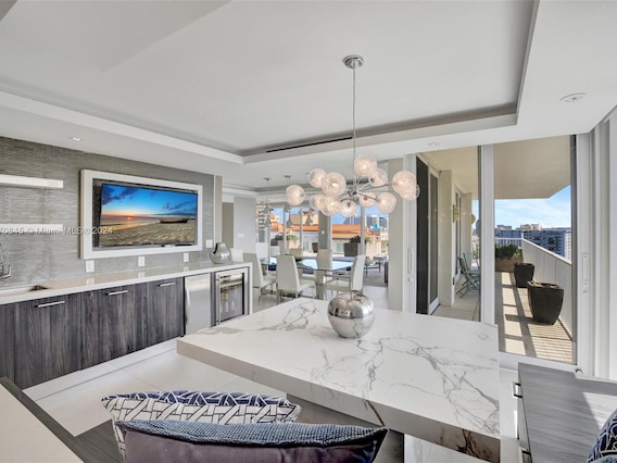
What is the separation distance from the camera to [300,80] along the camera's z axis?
2067 mm

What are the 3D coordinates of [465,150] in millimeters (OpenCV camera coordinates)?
(1791, -922, 3344)

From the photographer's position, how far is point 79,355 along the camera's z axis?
270cm

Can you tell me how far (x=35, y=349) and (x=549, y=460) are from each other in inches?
131

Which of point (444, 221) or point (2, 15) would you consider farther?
point (444, 221)

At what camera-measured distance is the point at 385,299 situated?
5755 mm

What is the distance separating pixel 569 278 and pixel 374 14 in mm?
3055

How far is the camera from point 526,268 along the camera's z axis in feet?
9.98

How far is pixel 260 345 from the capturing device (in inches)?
60.7

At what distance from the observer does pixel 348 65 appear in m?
1.83

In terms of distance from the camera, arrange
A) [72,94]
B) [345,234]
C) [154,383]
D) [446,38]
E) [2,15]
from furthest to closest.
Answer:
[345,234] > [154,383] > [72,94] > [446,38] > [2,15]

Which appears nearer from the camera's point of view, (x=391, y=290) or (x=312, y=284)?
(x=391, y=290)

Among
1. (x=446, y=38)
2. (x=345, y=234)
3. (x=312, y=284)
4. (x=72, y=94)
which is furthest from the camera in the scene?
(x=345, y=234)

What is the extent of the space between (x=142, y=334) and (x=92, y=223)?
130 centimetres

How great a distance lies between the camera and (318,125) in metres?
3.02

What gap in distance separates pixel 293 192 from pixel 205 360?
1.19 meters

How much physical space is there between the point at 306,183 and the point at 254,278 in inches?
92.3

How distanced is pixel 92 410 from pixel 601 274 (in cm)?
436

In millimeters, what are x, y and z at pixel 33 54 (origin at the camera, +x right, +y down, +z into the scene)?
(-1546, -994, 1764)

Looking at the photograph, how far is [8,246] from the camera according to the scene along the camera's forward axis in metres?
2.78

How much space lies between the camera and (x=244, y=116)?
279 centimetres

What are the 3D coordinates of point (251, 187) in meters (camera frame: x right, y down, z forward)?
(-1.41, -1.10, 7.57)

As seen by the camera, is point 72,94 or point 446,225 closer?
point 72,94
